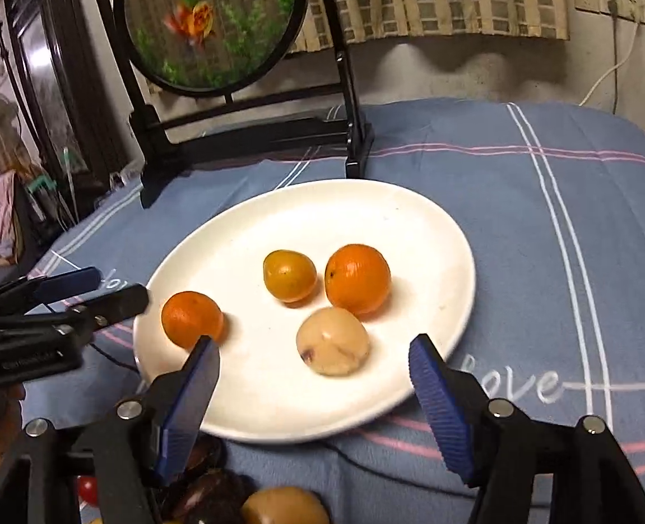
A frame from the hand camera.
Input: How far away does the point at (376, 359) sit from the point where this was shot?
Output: 0.204 m
Input: How far away does the point at (151, 152) sit from the point where this was shot?
Output: 0.501 m
Input: How far away does the point at (279, 196) sit from the point where this was shot?
Output: 0.341 m
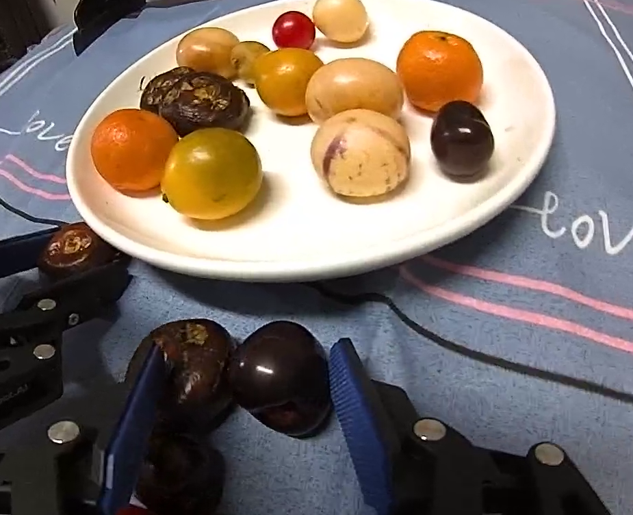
Input: How far away does the point at (291, 155) sit from the point where this was shot?
Output: 0.201 m
Input: How far away does the point at (493, 300) sit from the point where this was shot?
Output: 0.144 m
Input: How far away does the point at (412, 433) sit from the point where this was shot?
Output: 0.076 m
